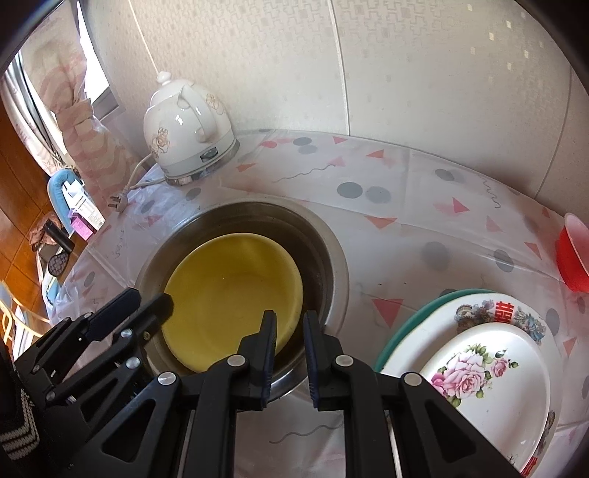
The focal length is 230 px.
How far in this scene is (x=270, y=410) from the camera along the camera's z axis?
0.139m

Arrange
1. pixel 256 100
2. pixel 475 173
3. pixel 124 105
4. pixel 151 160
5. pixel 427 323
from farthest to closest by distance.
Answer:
pixel 151 160, pixel 124 105, pixel 256 100, pixel 475 173, pixel 427 323

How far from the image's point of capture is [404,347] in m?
0.116

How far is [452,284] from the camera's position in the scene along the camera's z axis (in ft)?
0.540

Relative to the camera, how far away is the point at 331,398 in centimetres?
6.5

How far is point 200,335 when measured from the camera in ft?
0.541

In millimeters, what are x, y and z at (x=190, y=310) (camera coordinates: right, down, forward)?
(-84, 45, 173)

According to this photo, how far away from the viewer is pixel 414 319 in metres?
0.146

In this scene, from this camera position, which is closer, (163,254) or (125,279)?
(163,254)

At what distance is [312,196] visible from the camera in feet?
0.841

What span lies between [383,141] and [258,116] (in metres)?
0.233

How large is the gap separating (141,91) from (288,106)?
0.405m

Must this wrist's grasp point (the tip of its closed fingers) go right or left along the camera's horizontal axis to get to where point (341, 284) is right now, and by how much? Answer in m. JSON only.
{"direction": "right", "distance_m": 0.030}

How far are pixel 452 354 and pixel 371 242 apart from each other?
0.414 feet

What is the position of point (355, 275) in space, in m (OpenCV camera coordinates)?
(0.057, 0.016, 0.190)

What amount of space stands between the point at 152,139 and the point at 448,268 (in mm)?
422

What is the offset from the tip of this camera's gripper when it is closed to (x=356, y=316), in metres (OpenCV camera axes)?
(0.052, 0.011, 0.041)

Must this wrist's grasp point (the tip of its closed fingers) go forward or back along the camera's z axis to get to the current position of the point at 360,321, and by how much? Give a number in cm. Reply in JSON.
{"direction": "forward", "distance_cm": 3.7}

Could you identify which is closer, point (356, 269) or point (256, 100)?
point (356, 269)

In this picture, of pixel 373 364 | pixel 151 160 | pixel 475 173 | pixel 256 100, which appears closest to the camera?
pixel 373 364

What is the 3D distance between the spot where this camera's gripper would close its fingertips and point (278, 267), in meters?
0.053

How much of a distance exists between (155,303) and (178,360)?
0.046m

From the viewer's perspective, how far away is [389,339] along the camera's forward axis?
0.154 metres

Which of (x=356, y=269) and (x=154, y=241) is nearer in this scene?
(x=356, y=269)

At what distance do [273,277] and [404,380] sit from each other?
0.134 m

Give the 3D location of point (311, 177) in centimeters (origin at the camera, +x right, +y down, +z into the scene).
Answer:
(2.7, -10.1, 27.7)

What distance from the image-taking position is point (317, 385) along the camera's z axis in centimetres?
7.0
